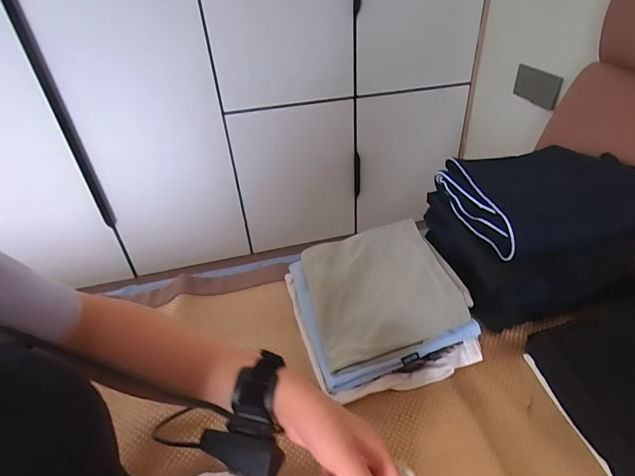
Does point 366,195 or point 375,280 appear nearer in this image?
point 375,280

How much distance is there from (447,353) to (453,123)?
92.2 cm

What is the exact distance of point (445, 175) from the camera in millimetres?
665

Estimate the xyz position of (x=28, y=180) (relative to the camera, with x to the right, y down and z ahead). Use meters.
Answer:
(-0.829, -0.166, 1.174)

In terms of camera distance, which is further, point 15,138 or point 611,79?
point 15,138

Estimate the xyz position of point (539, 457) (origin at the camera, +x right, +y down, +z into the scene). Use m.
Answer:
(0.263, 0.259, 0.453)

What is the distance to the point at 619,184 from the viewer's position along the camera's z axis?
55.3 cm

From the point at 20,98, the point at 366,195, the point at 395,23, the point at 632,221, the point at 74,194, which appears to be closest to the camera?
the point at 632,221

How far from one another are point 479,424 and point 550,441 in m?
0.08

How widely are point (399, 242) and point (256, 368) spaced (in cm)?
37.1

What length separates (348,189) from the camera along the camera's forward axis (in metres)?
1.45

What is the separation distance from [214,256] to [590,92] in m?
1.45

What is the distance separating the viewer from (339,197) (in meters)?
1.49

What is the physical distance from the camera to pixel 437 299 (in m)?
0.55

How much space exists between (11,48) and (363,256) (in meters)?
1.04

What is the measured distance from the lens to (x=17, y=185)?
1173mm

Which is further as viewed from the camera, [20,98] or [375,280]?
[20,98]

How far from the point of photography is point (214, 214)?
1.64m

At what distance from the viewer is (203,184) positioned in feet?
5.21

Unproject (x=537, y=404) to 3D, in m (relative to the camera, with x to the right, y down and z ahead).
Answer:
(0.293, 0.221, 0.507)

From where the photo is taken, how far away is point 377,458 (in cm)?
32.4

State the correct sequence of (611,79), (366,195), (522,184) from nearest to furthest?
(522,184) → (611,79) → (366,195)

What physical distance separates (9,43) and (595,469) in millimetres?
1432
